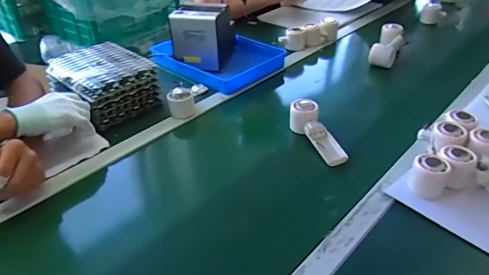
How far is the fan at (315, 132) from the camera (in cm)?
77.1
